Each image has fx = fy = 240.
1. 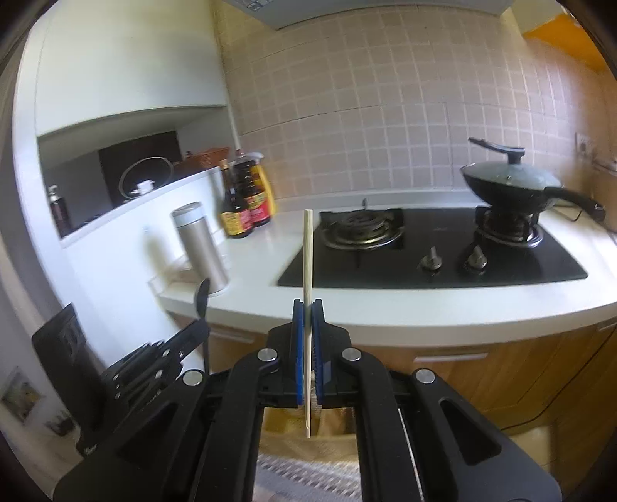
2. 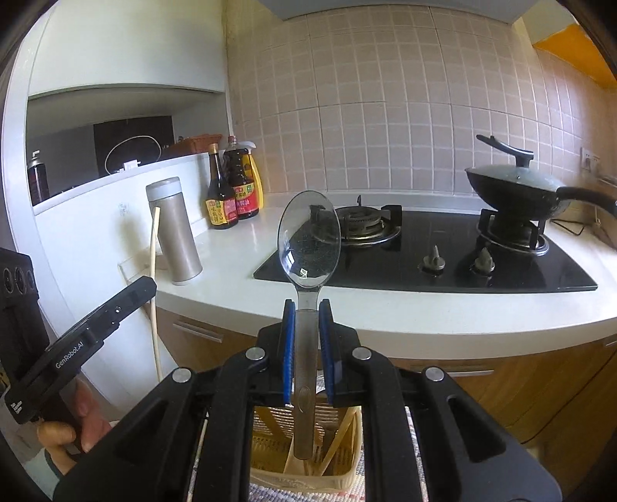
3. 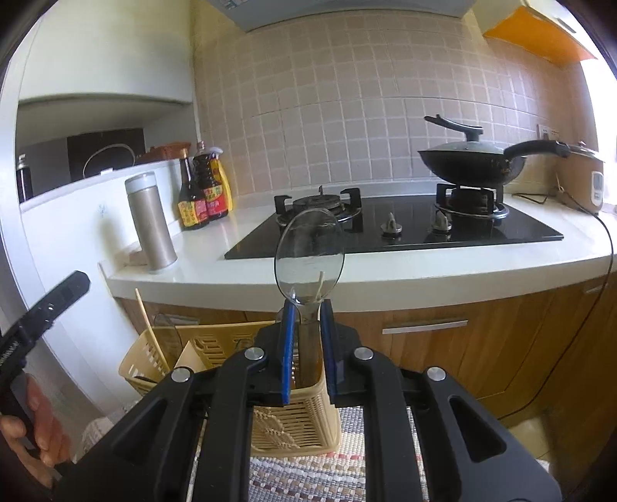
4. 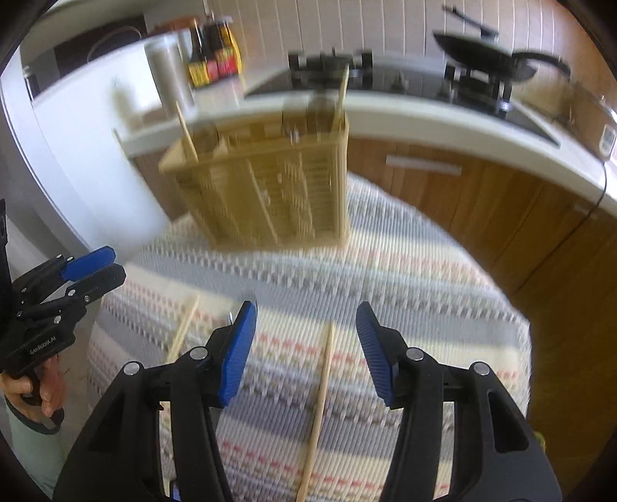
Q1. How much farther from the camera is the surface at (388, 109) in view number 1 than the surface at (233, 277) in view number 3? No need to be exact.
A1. 12 inches.

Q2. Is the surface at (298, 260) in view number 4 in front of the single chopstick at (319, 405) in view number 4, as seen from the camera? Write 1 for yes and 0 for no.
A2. 0

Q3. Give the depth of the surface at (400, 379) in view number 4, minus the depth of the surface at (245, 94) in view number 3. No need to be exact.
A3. -27 inches.

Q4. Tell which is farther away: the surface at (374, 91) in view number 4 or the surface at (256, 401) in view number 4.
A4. The surface at (374, 91) in view number 4.

